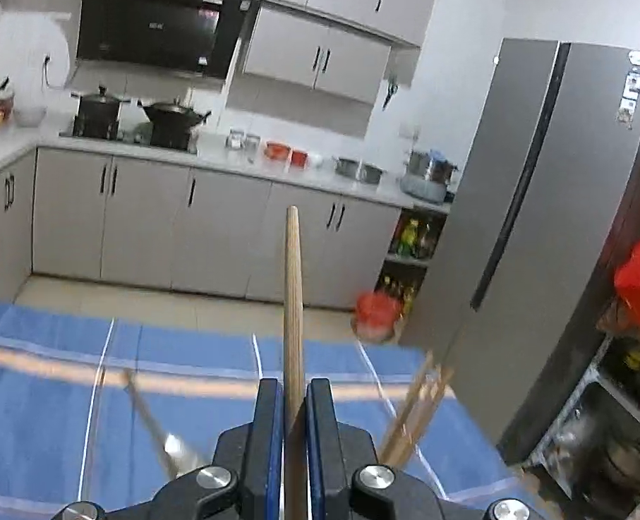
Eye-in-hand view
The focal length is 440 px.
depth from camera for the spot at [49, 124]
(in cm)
The depth is 191.5 cm.
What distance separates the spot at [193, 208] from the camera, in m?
It's about 2.075 m away.
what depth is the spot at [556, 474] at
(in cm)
I'd say 145.9 cm.
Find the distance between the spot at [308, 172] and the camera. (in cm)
I'd estimate 239.1 cm.
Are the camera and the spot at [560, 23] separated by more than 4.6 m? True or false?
False.
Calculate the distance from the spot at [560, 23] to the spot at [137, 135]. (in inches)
Roughly 106.9 in in a straight line.
